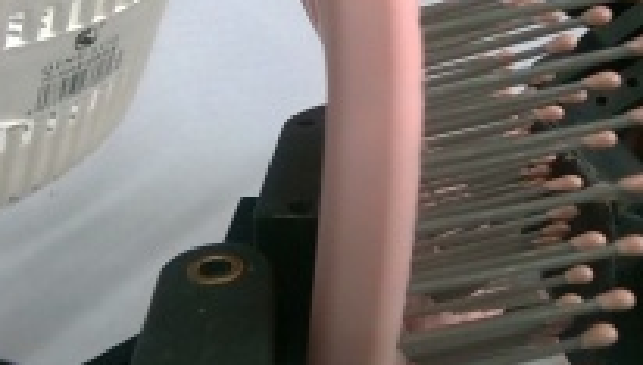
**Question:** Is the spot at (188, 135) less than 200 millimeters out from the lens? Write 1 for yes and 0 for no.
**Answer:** 0

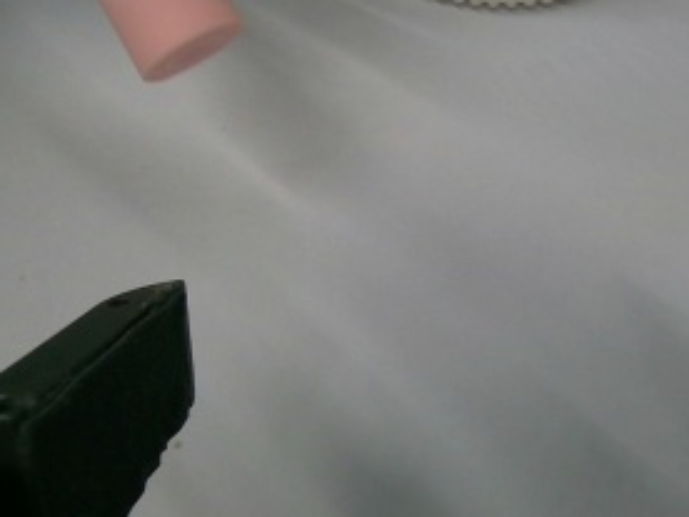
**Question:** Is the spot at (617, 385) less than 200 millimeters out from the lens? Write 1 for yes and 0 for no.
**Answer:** 1

